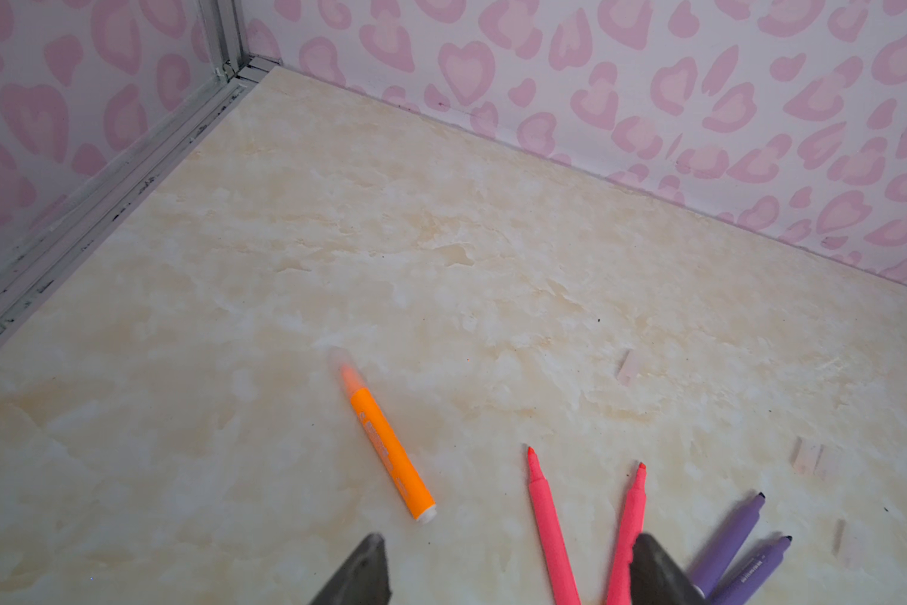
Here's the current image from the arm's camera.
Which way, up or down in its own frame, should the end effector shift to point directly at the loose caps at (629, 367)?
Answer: Down
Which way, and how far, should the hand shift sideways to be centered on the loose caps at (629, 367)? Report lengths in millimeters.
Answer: 126 mm to the right
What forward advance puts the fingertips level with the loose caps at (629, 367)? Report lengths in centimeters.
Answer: Roughly 27.4 cm
